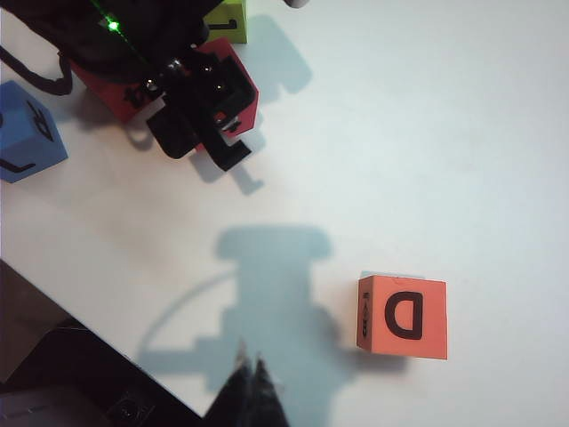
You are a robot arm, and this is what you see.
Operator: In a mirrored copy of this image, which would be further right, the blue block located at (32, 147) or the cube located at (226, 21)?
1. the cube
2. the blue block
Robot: 2
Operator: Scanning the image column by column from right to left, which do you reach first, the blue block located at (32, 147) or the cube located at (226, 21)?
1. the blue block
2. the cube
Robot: 2
